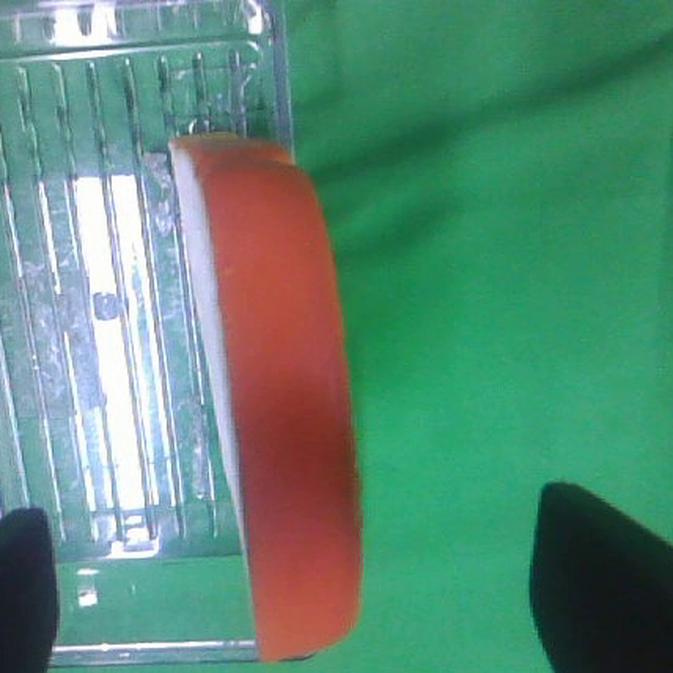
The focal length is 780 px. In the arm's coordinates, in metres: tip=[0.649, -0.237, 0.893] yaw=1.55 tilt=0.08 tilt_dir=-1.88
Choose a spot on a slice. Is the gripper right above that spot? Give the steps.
Slice: pixel (255, 235)
Going straight down, the gripper lands at: (282, 517)
Error right in the image ≈ -0.005 m
Error up in the image ≈ 0.045 m
Image right, in the arm's axes = (cos(yaw), sin(yaw)) = (cos(1.55), sin(1.55)) = (0.021, 1.000)
Image up, in the arm's axes = (-sin(yaw), cos(yaw)) = (-1.000, 0.021)
Move = error right · image right + error up · image up = -0.005 · (0.021, 1.000) + 0.045 · (-1.000, 0.021) = (-0.045, -0.004) m
New position = tip + move = (0.649, -0.237) + (-0.045, -0.004) = (0.604, -0.241) m
Length of the move = √((-0.045)² + (-0.004)²) = 0.045 m
Lined up (within 0.02 m)? 0.045 ≥ 0.02, so no
